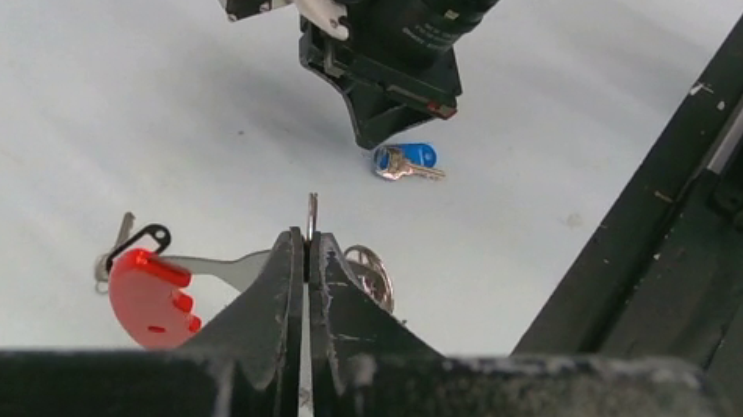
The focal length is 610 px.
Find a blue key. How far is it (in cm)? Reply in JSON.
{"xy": [409, 163], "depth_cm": 45.2}
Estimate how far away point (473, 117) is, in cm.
48.6
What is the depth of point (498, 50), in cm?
52.5
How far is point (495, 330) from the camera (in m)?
0.397
